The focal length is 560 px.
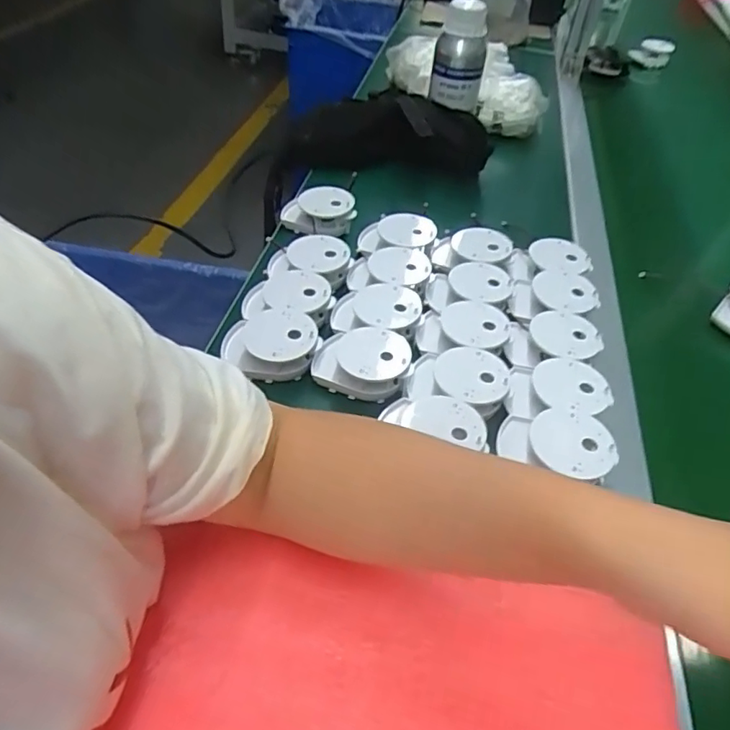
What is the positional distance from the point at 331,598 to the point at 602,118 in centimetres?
122.8

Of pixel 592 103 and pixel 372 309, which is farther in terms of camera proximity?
pixel 592 103

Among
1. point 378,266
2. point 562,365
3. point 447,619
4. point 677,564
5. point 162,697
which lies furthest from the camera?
point 378,266

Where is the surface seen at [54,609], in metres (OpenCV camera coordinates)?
(-0.126, 0.099, 0.229)

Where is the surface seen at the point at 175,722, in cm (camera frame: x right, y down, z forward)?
(-10.1, 19.1, 30.0)

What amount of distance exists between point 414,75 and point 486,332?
0.58 metres

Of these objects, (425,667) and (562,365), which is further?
(562,365)

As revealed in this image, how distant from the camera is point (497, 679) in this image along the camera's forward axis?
322 mm

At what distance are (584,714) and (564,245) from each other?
1.461 feet

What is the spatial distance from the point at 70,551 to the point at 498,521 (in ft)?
0.60

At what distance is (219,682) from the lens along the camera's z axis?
1.032 ft

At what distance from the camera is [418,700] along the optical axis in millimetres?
312

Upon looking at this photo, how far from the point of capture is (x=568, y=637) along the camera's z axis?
336 mm

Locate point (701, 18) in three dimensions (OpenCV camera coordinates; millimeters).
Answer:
(944, -972, 1579)

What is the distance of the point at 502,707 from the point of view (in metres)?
0.31

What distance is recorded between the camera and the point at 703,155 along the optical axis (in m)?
1.22

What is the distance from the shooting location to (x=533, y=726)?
307 mm

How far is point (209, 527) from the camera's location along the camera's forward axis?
0.37m

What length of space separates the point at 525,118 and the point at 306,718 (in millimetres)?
818

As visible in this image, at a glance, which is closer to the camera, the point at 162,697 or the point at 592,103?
the point at 162,697

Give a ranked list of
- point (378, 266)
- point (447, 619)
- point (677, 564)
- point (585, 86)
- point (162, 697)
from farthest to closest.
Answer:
point (585, 86), point (378, 266), point (447, 619), point (162, 697), point (677, 564)

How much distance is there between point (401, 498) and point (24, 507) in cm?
17.1

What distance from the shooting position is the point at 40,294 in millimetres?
232
